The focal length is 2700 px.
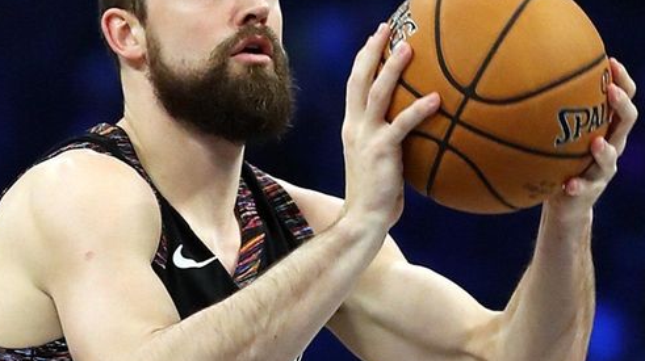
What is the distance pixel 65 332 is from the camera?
523cm

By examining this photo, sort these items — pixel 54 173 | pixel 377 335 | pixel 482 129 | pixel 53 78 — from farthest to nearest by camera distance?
pixel 53 78 > pixel 377 335 > pixel 54 173 > pixel 482 129

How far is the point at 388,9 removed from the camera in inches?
413

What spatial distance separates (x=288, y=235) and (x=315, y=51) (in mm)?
3718

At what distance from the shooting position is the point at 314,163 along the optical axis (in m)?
10.2

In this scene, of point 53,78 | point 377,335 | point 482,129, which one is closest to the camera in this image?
point 482,129

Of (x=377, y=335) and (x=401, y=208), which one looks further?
(x=377, y=335)

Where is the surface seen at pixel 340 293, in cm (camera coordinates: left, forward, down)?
(-3, 500, 21)

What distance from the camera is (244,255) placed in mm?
6347

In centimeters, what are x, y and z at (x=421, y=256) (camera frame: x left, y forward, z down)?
(-37, 1023, 29)

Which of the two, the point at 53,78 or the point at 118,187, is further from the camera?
the point at 53,78

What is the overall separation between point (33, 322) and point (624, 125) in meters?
1.41

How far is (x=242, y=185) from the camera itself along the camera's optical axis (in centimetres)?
682

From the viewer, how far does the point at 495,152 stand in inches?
188

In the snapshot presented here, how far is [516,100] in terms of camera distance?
4.73 metres

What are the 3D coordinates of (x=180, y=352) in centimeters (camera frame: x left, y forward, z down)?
(25, 482, 31)

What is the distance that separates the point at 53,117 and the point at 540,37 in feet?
17.2

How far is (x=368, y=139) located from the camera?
15.9 ft

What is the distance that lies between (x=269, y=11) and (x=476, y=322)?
0.89 metres

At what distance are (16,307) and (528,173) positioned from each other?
1386 millimetres

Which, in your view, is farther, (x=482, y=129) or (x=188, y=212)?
(x=188, y=212)

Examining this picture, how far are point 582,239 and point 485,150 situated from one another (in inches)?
34.2

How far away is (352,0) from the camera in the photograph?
34.4 ft
